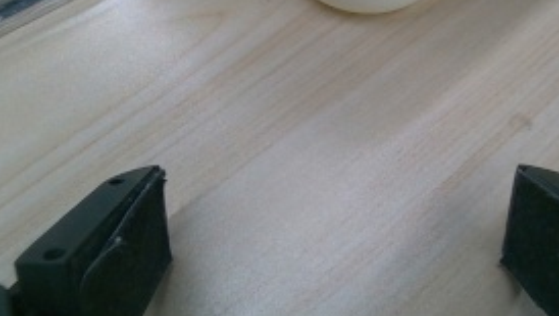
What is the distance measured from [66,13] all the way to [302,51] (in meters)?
0.077

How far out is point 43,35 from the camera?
139 mm

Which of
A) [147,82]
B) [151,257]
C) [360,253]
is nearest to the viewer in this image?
[151,257]

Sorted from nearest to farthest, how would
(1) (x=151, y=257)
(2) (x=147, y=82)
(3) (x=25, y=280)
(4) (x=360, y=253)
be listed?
(3) (x=25, y=280) → (1) (x=151, y=257) → (4) (x=360, y=253) → (2) (x=147, y=82)

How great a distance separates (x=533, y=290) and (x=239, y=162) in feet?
0.237

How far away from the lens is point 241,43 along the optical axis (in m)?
0.136

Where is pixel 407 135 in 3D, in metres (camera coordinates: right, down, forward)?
(0.035, -0.006, 0.119)

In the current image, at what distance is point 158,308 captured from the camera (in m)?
0.099

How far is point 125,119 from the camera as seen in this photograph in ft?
0.406

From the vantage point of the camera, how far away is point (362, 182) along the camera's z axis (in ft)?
0.371

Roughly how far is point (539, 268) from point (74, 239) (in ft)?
0.257

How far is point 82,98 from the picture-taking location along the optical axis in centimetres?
12.7

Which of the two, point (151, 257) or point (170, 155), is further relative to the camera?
point (170, 155)

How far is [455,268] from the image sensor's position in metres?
0.102

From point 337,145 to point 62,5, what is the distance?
101 millimetres

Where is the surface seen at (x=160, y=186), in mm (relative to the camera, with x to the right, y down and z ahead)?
(-24, 6, 89)

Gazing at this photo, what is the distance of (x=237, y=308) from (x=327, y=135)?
50mm

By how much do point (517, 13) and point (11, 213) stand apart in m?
0.158

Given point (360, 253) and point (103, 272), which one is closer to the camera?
point (103, 272)

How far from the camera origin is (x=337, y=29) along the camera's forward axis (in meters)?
0.139

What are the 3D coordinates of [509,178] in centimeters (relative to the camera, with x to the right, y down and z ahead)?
(6.0, 0.5, 11.3)

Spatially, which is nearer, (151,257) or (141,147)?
(151,257)

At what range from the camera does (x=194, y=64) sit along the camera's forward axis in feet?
0.436
